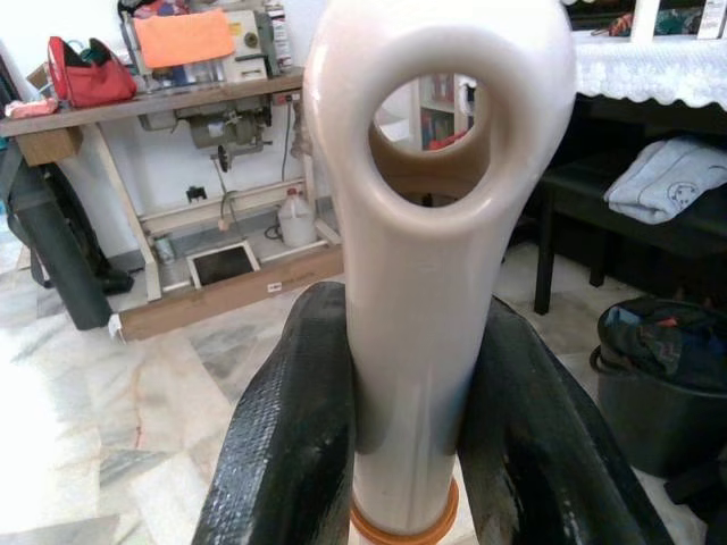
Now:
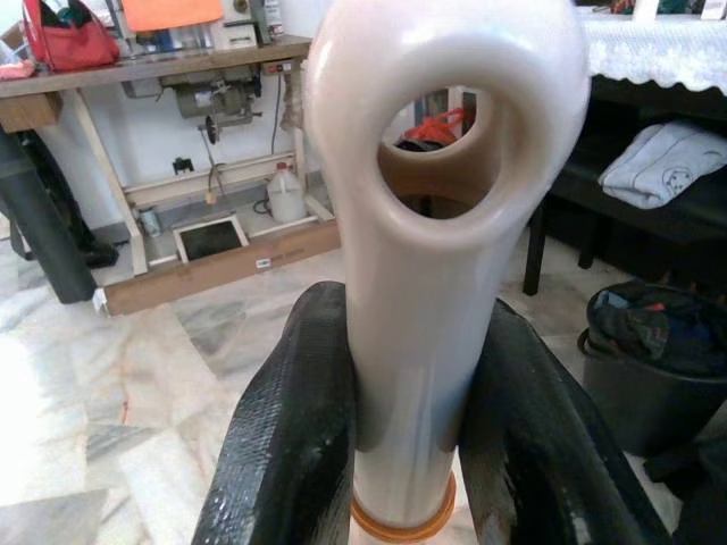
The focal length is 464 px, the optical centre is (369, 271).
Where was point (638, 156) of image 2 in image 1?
[643, 172]
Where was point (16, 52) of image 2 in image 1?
[40, 91]
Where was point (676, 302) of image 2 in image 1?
[689, 317]
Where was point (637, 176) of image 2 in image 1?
[643, 192]
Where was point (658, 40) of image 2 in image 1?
[655, 59]
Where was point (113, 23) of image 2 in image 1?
[131, 61]
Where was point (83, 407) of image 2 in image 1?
[97, 431]
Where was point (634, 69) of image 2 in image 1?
[634, 88]
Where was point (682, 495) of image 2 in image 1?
[705, 517]
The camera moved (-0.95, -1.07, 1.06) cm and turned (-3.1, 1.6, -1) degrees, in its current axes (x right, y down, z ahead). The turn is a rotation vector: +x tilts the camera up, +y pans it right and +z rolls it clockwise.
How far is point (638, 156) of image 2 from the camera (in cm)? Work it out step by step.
In image 1: (643, 172)
Lens distortion: small
Without the rotation = (643, 172) rotated by (3.1, -1.6, 1) degrees = (631, 152)
Disparity in x = 631 - 638 = -7 px, too small to triangulate
Depth by eye ~ 99.0 cm
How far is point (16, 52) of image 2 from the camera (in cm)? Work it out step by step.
In image 1: (40, 91)
Lens distortion: small
Without the rotation = (40, 91) rotated by (3.1, -1.6, 1) degrees = (16, 51)
Disparity in y = 51 - 52 = -1 px, too small to triangulate
Depth by eye ~ 142.8 cm
